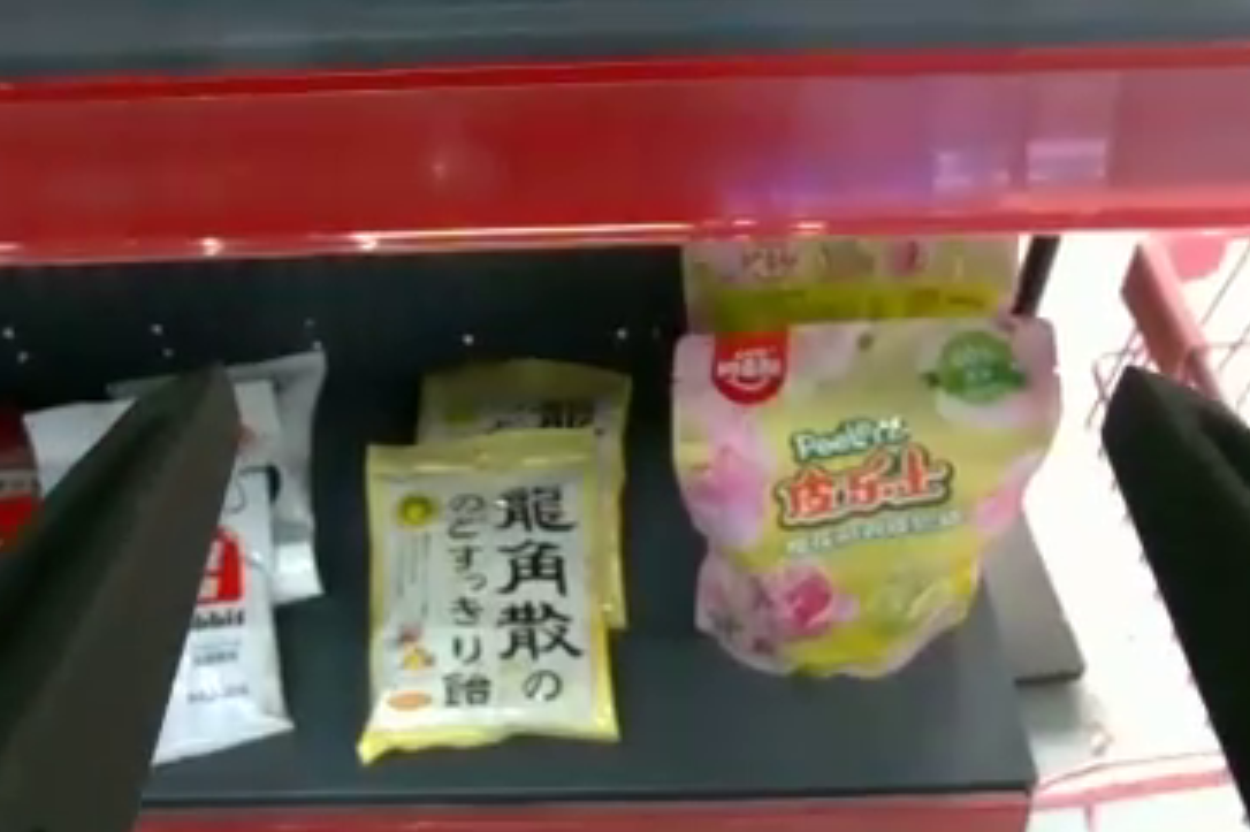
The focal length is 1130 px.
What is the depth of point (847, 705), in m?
0.589
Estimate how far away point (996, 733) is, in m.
0.580
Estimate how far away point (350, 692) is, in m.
0.594
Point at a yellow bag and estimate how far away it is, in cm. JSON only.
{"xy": [488, 529], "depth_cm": 62.4}
